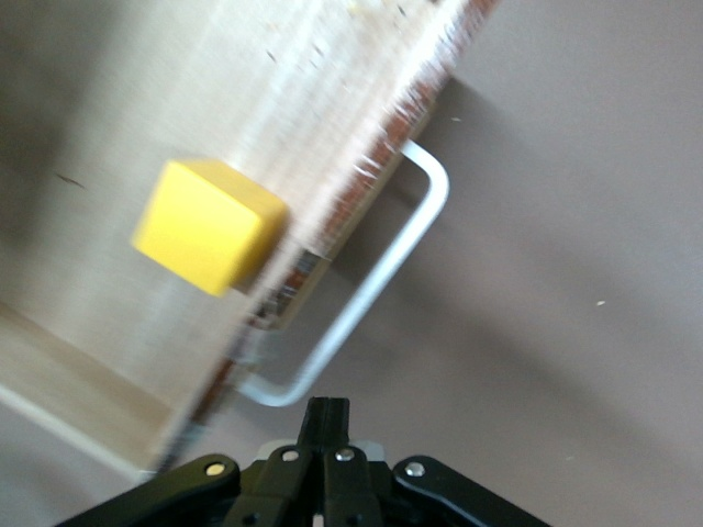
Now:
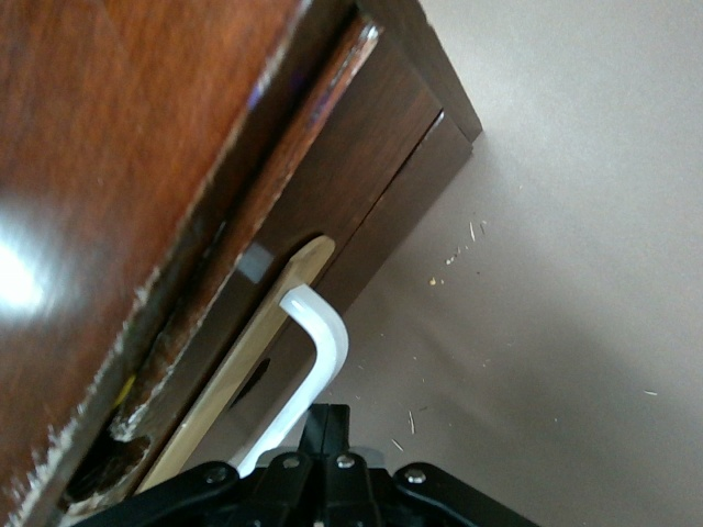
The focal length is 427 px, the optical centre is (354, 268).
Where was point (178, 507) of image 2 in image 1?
on the gripper
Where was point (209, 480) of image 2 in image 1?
on the gripper
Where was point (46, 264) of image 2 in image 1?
out of view
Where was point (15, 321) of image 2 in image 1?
out of view
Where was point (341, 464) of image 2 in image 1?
on the gripper
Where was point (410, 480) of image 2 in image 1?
on the gripper
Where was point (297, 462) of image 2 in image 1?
on the gripper
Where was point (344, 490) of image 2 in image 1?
on the gripper
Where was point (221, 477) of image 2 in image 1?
on the gripper
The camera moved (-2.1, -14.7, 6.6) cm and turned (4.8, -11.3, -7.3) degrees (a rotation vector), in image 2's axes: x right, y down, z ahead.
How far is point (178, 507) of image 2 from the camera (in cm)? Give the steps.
Match in image 1: it moves with the camera, so can't triangulate
Depth: about 9.7 cm
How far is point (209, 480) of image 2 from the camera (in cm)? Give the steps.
Match in image 1: it moves with the camera, so can't triangulate
Depth: about 10.6 cm
